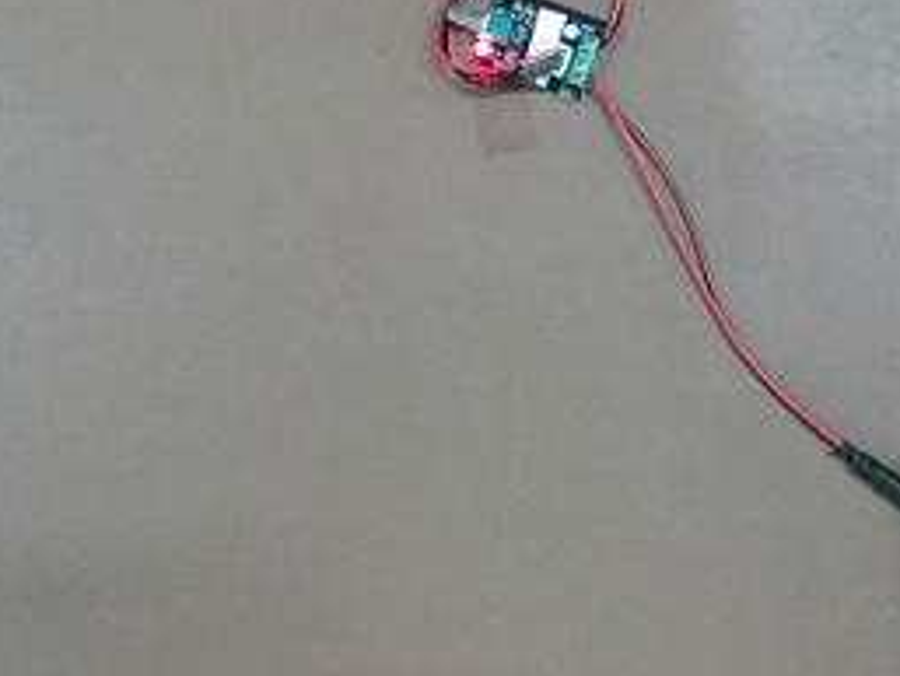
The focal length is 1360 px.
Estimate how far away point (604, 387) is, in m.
0.588
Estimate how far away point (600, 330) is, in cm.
58.6
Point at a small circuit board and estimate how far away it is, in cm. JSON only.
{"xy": [544, 43], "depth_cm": 56.4}
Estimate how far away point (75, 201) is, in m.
0.583
